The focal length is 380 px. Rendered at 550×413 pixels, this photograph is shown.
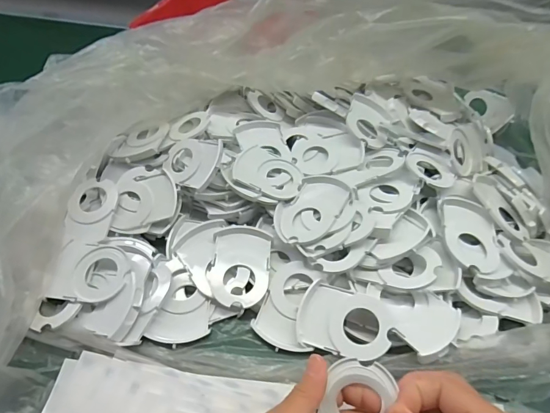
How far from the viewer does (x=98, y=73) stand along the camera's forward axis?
0.41m

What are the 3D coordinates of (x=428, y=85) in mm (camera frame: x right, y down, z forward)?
(208, -164, 509)

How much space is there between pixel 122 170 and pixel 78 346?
0.605ft

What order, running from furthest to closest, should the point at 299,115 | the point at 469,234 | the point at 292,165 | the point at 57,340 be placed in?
the point at 299,115 → the point at 292,165 → the point at 469,234 → the point at 57,340

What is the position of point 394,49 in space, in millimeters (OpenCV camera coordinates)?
(140, -185, 442)

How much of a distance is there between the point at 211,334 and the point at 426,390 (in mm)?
181

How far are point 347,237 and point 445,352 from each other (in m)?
0.12

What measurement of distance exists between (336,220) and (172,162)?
0.19 meters

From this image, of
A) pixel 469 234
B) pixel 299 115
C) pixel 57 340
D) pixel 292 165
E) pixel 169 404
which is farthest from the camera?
pixel 299 115

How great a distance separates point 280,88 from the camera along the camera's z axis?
19.07 inches

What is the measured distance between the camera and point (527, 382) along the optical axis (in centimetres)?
29.3

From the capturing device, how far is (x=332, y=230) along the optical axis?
353mm

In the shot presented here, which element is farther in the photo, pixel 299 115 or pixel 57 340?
pixel 299 115

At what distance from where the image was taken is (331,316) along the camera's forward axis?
1.064 ft

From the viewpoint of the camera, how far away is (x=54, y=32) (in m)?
1.41

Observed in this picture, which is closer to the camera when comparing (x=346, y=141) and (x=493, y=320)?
(x=493, y=320)

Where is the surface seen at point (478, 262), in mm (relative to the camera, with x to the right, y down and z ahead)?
(183, 50, 337)

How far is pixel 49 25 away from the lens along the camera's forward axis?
1.38m

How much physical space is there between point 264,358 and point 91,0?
156.7 centimetres

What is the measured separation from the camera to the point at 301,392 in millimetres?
239

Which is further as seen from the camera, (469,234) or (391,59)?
(391,59)

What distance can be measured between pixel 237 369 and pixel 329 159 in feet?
0.78

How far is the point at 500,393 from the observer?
0.971 feet
